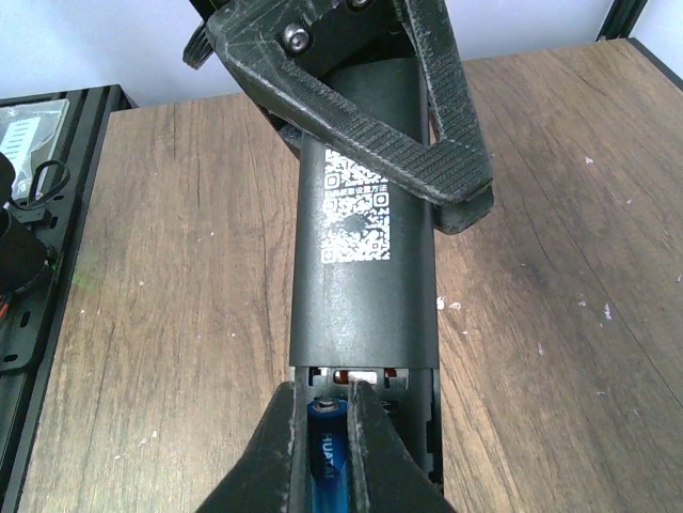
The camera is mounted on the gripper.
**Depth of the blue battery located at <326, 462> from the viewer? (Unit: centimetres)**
Looks like 9.3 centimetres.

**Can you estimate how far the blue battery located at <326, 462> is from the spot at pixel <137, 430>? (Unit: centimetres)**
Estimated: 27.7 centimetres.

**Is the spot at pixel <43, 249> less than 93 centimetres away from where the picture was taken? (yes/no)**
yes

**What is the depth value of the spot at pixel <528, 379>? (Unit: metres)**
Approximately 0.316 metres.

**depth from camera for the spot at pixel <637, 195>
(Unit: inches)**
About 16.3 inches from the camera.

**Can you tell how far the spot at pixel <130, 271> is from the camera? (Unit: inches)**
That's 15.5 inches.

